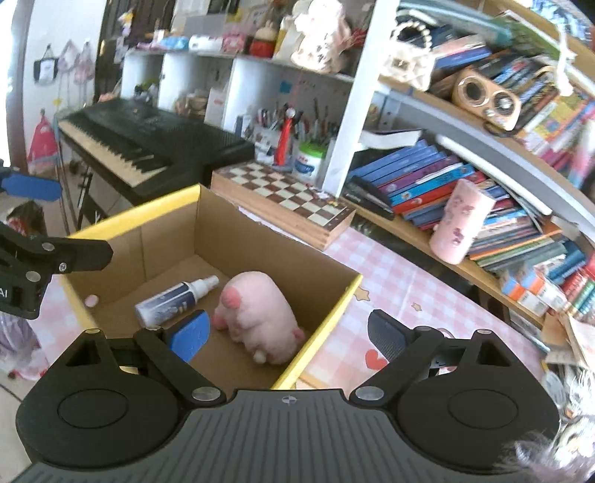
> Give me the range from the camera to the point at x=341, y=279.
27.9 cm.
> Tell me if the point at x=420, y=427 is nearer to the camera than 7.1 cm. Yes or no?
Yes.
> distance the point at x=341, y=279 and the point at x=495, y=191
45.1 cm.
